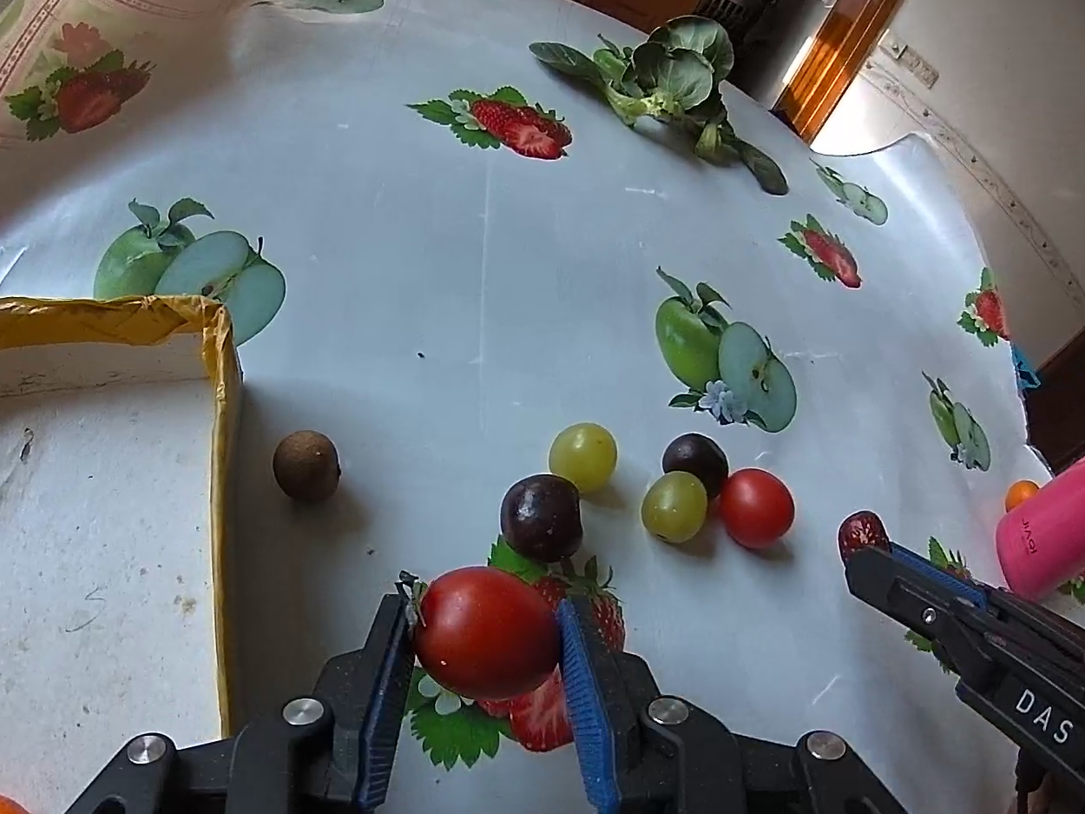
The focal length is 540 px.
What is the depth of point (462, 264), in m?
0.21
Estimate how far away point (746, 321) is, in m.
0.25
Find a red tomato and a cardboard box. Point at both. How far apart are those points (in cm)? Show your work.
Red tomato: pixel (485, 628), depth: about 10.7 cm
Cardboard box: pixel (221, 459), depth: about 12.5 cm
Difference across the image: about 7.6 cm
Depth difference = 12.5 - 10.7 = 1.8 cm
Total distance = sqrt(difference across the image^2 + depth difference^2) = sqrt(7.6^2 + 1.8^2) = 7.8 cm
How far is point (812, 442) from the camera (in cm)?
23.5
